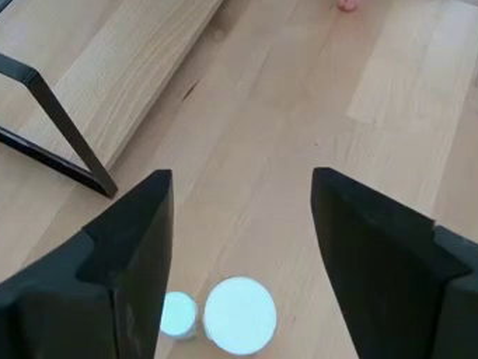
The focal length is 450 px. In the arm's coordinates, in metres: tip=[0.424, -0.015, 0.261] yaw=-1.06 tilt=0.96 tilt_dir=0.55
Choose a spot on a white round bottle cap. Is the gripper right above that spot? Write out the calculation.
White round bottle cap: pixel (239, 312)
Spot straight below the gripper: (241, 332)
Error right in the image ≈ -0.002 m
Error up in the image ≈ 0.011 m
Image right, in the arm's axes = (cos(yaw), sin(yaw)) = (cos(-1.06), sin(-1.06)) = (0.489, -0.872)
Image up, in the arm's axes = (-sin(yaw), cos(yaw)) = (0.872, 0.489)
Move = error right × image right + error up × image up = -0.002 × (0.489, -0.872) + 0.011 × (0.872, 0.489) = (0.009, 0.007) m
Target = tip + move = (0.424, -0.015) + (0.009, 0.007) = (0.433, -0.008) m
Length of the move = √(0.009² + 0.007²) = 0.011 m
Lined up (within 0.02 m)? 0.011 < 0.02, so yes
